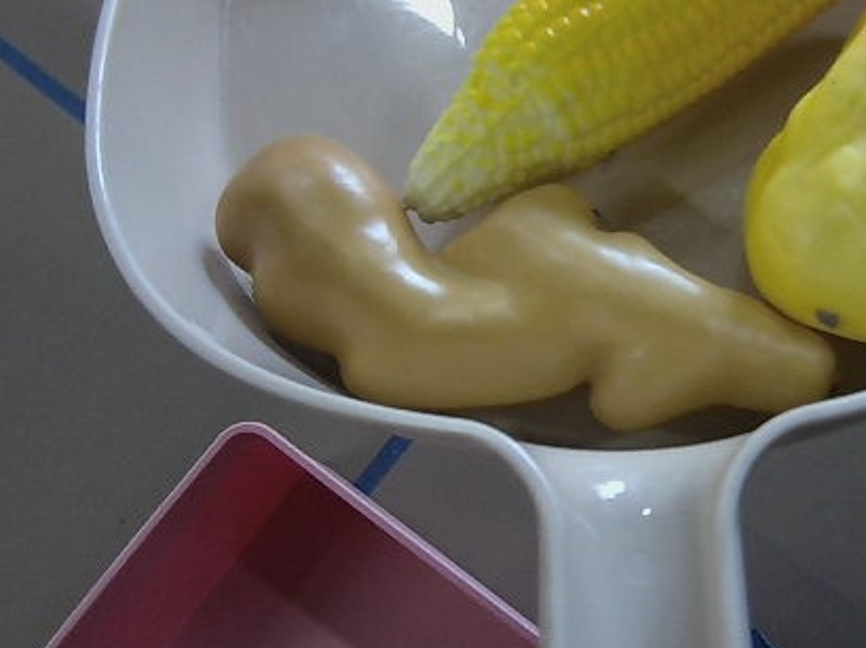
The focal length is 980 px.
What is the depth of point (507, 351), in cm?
16.7
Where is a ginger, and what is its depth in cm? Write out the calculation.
Pixel: (539, 305)
Edge pixels: (221, 244), (830, 366)
Apparent span = √((830 − 221)² + (366 − 244)²) = 621 px
Real span ≈ 11.1 cm
Depth = focal length × real span / apparent span = 980 × 11.1 / 621 = 17.5 cm
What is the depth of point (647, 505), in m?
0.13
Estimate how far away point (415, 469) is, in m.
0.48
